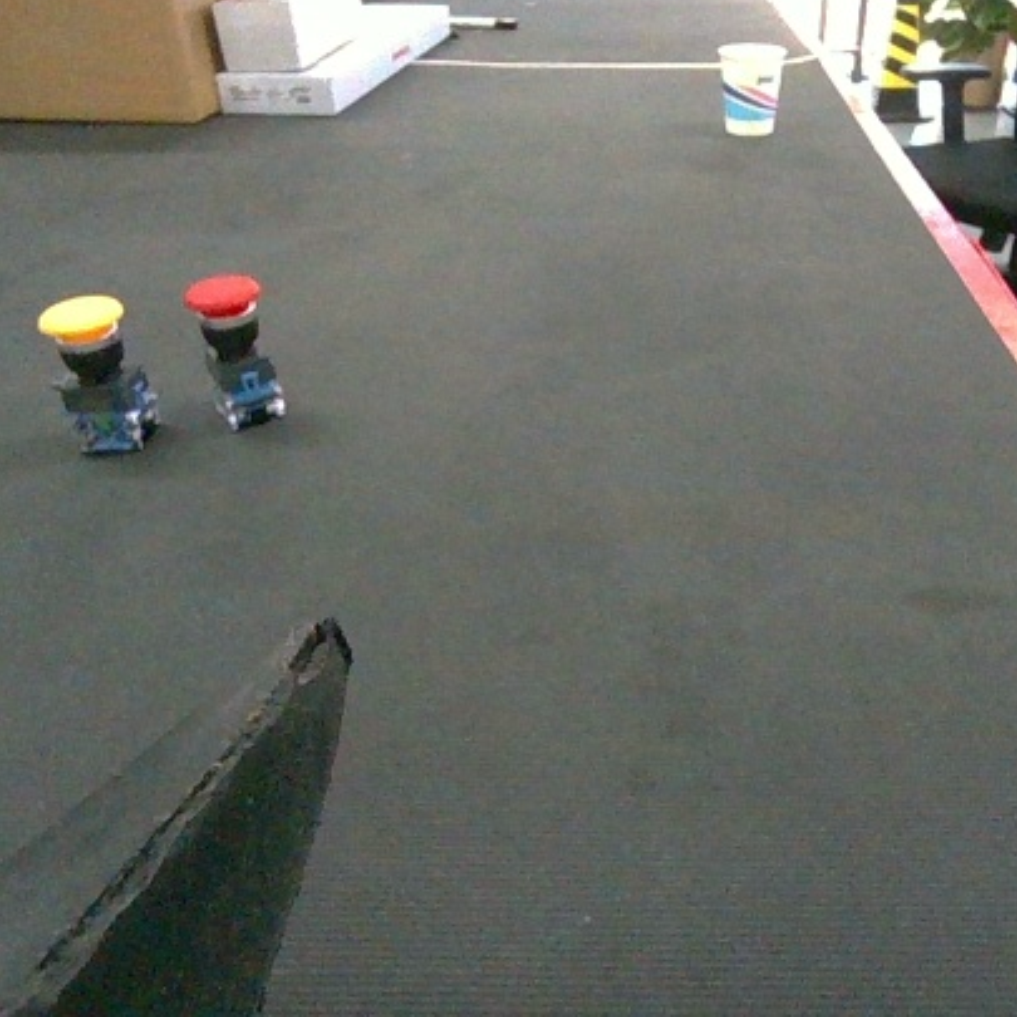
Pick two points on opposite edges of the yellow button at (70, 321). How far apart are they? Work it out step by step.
Actual size: about 4.0 cm
Edges: (38, 326), (120, 314)
Apparent size = sqrt((120 - 38)^2 + (326 - 314)^2) = 83 px
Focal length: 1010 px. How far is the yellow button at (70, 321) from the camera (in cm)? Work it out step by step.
Depth = focal length * actual size / apparent size = 1010 * 4.0 / 83 = 48.7 cm
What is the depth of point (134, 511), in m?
0.499
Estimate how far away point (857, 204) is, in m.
0.927
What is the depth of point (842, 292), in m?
0.754
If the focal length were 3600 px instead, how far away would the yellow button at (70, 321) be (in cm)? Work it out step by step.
Depth = focal length * actual size / apparent size = 3600 * 4.0 / 83 = 173.5 cm
